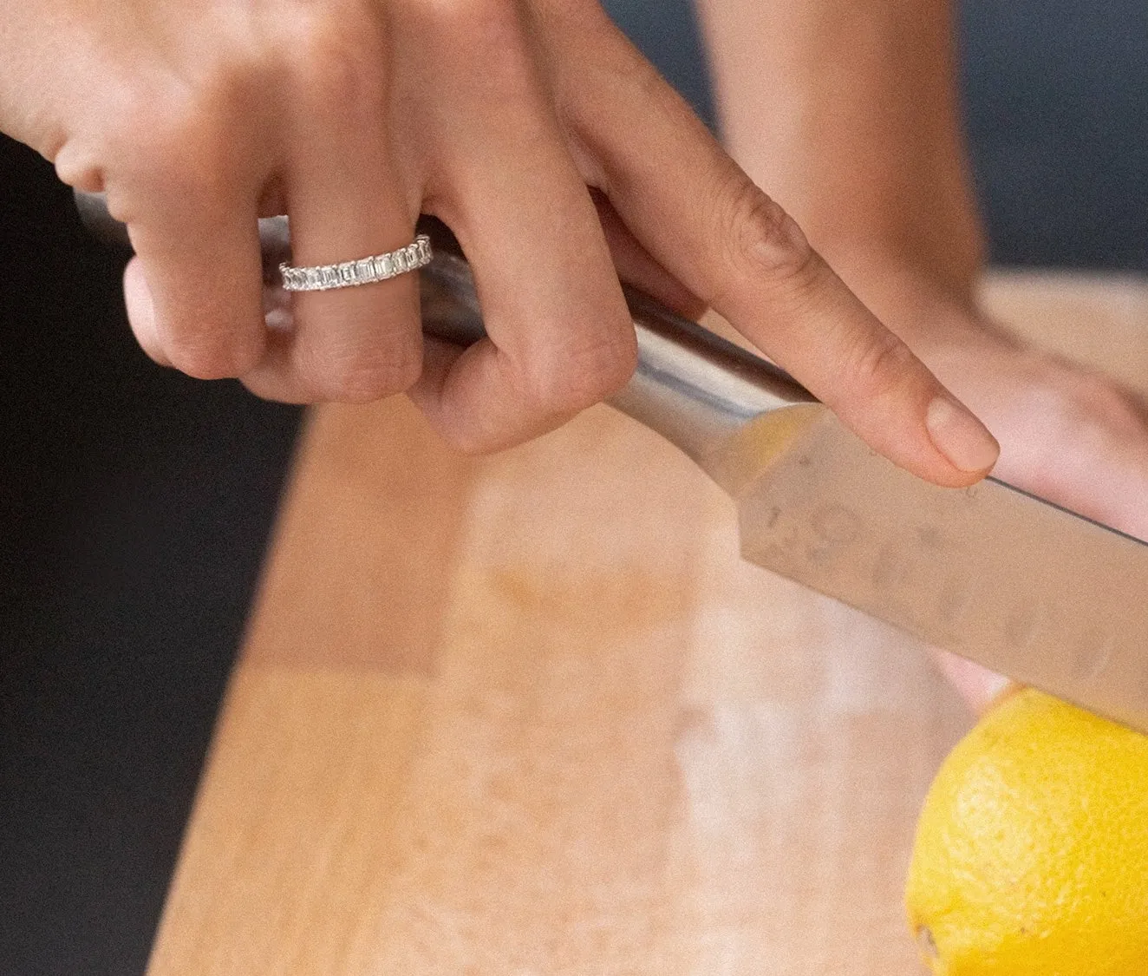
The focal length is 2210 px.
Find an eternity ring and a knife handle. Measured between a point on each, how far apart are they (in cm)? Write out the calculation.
Eternity ring: at (358, 269), depth ≈ 28.4 cm
Knife handle: at (667, 346), depth ≈ 31.2 cm
Difference across the image ≈ 4.2 cm
Depth difference = 31.2 − 28.4 = 2.8 cm
Total distance = √(difference across the image² + depth difference²) = √(4.2² + 2.8²) = 5.0 cm
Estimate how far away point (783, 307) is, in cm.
30.1
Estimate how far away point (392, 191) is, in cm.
28.0
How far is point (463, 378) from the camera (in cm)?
31.0
